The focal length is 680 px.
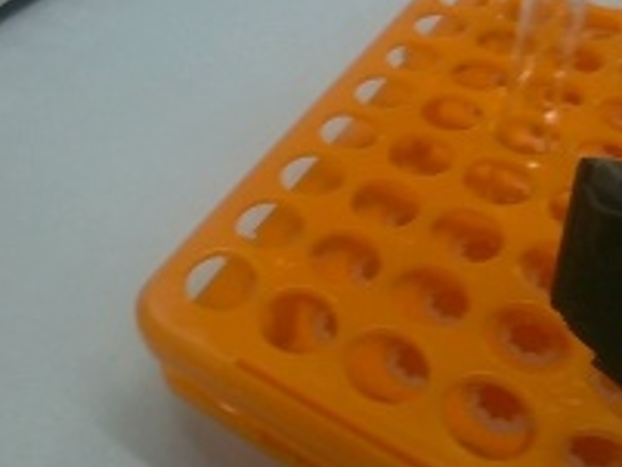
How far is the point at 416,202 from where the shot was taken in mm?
187

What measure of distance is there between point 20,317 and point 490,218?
15.1 centimetres

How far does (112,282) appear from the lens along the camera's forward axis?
228 mm

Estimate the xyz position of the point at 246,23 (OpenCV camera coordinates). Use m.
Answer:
(-0.034, -0.109, 0.342)

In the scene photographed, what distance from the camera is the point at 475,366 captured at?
0.153 metres

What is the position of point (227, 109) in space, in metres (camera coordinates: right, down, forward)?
(-0.037, -0.055, 0.293)

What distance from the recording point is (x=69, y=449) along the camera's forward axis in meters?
0.188

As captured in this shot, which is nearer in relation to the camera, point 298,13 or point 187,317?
point 187,317

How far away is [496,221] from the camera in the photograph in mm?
181

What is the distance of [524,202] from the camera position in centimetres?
18.6

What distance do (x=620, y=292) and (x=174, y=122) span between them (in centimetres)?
22.9

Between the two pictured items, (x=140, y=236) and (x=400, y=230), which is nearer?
(x=400, y=230)

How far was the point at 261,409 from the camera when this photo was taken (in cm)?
15.2

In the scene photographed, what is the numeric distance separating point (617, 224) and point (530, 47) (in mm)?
117

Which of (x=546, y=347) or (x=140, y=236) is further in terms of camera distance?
(x=140, y=236)

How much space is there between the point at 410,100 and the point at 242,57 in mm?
131

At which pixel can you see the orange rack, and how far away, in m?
(475,289), 0.167 m

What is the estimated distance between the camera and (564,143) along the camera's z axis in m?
0.202
